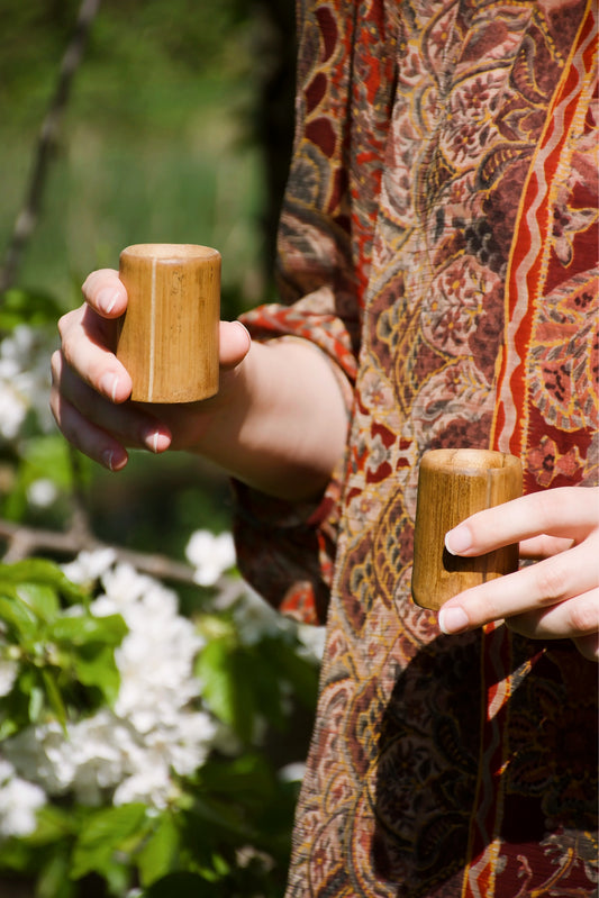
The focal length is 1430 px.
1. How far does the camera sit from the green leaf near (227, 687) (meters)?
0.695 meters.
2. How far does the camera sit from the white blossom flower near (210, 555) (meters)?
0.749 meters.
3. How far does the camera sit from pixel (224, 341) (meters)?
0.464 meters.
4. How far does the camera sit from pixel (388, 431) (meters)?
0.493 meters.
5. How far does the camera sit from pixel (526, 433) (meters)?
0.457 meters.
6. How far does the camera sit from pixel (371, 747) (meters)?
0.482 meters.
